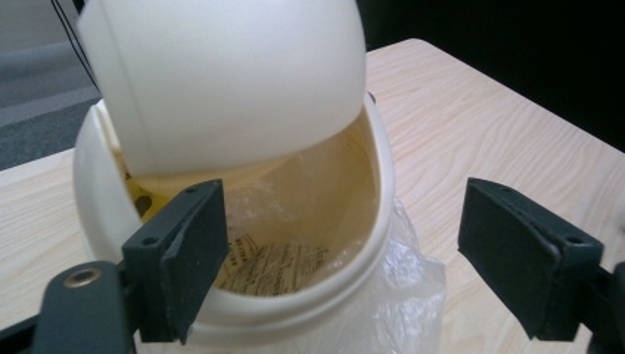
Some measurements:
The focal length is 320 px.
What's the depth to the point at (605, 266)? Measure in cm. Its depth is about 30.8 cm.
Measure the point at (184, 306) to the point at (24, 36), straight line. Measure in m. Looks like 1.467 m.
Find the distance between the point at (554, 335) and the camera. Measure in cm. Roughly 6.7 cm from the viewpoint.
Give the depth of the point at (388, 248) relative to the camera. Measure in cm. Close to 15.0 cm.
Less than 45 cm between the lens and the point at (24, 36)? No.
